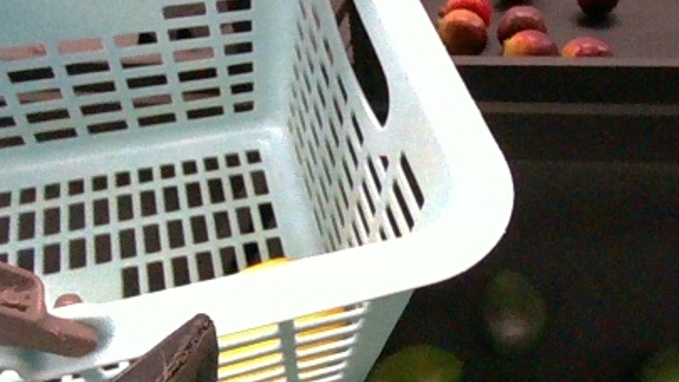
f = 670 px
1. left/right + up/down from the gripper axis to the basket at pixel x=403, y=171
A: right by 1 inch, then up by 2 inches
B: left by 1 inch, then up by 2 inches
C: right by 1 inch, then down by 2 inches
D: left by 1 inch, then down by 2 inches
D
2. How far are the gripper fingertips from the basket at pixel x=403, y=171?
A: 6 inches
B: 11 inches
A
